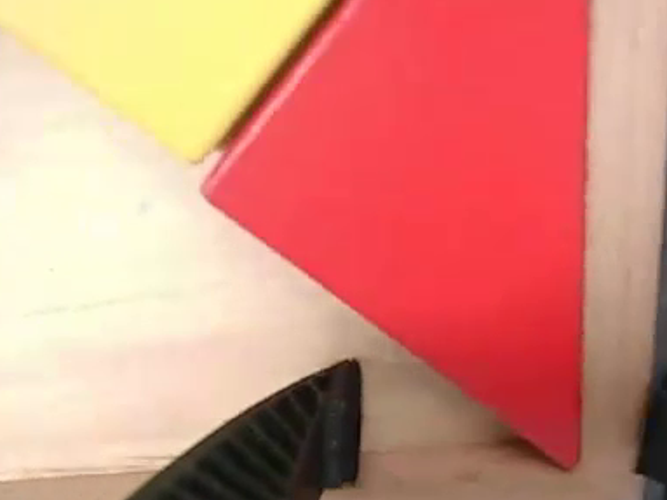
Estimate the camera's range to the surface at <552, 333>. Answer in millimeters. 110 mm
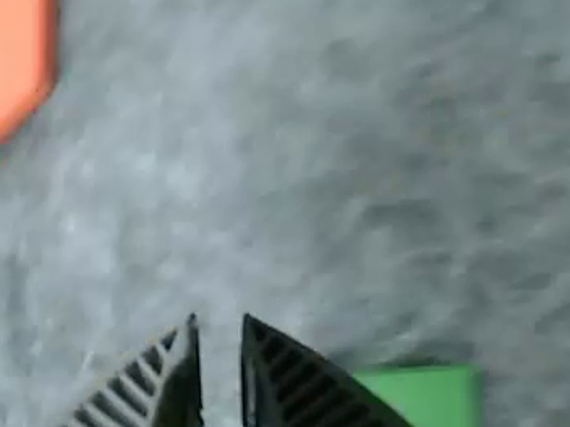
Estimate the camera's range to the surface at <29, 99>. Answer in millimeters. 175 mm
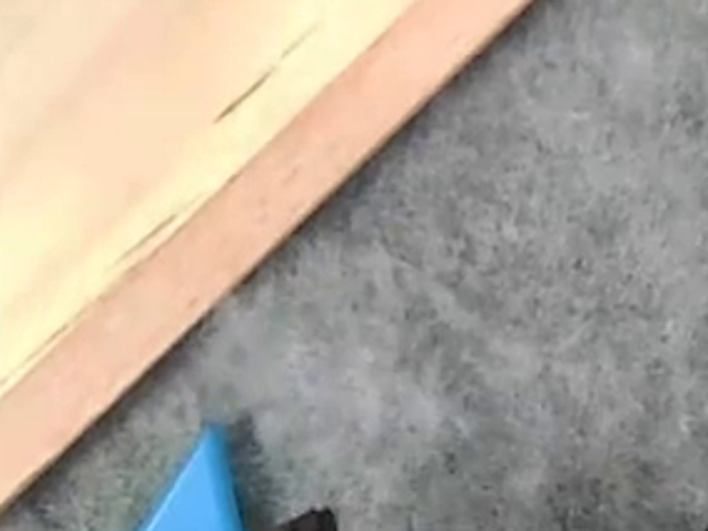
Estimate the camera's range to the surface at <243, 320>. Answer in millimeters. 153 mm
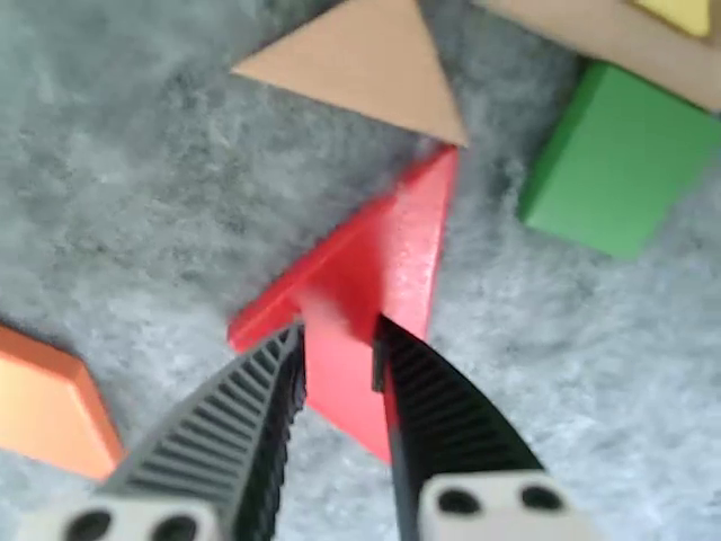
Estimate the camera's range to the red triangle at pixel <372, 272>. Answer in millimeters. 119 mm
